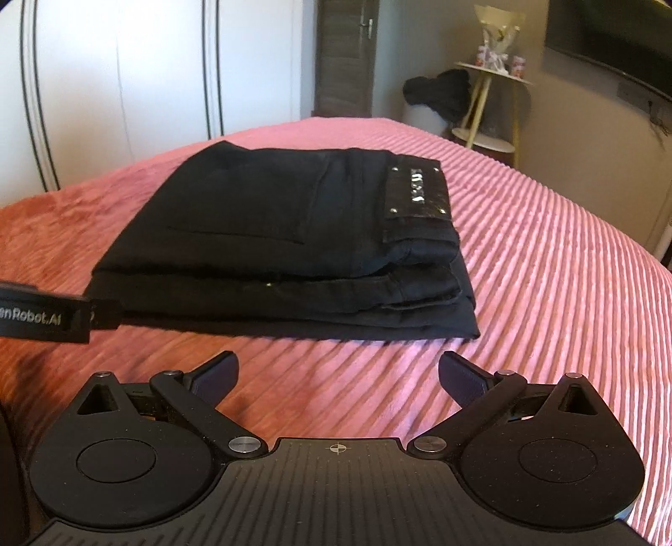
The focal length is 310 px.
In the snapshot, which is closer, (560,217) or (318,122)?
(560,217)

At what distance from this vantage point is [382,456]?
0.05 meters

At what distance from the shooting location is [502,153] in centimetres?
159.9

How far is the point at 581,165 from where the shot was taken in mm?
1305

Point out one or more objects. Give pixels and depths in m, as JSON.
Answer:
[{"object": "bedspread", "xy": [567, 294], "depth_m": 0.272}]

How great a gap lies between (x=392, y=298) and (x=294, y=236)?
99mm

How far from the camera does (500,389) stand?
0.252 ft

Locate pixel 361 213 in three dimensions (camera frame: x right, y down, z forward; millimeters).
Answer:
(23, -60, 287)

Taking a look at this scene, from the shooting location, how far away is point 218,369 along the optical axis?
107 millimetres

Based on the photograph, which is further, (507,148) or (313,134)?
(507,148)

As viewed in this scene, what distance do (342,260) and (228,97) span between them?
4.359ft

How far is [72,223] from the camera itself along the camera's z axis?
0.33 m

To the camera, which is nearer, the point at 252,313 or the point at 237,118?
the point at 252,313

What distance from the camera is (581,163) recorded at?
51.28 inches

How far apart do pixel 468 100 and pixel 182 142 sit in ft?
5.42

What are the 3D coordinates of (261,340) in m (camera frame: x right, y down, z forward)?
(-0.058, 0.048, 0.231)

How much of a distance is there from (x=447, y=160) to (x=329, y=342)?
444 millimetres

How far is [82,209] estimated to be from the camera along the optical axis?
35.3 cm
